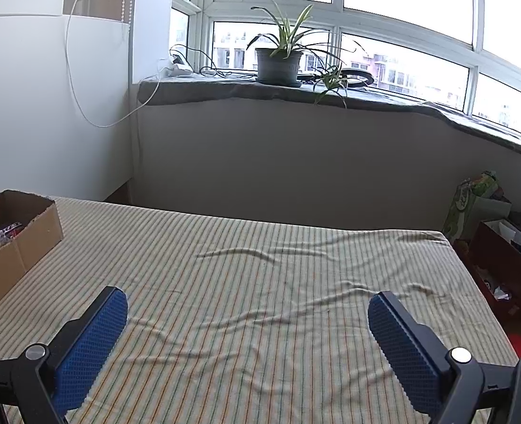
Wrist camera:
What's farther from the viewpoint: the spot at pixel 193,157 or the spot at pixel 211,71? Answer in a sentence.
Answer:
The spot at pixel 211,71 is further away.
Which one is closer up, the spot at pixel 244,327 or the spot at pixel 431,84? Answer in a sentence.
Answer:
The spot at pixel 244,327 is the nearer one.
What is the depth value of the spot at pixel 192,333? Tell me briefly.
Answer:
About 276 millimeters.
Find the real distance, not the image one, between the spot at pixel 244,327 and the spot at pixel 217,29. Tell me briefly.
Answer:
~1548 millimeters
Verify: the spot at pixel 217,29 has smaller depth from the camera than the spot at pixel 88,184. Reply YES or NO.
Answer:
NO
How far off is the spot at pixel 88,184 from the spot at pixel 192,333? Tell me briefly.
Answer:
Around 601 millimeters.
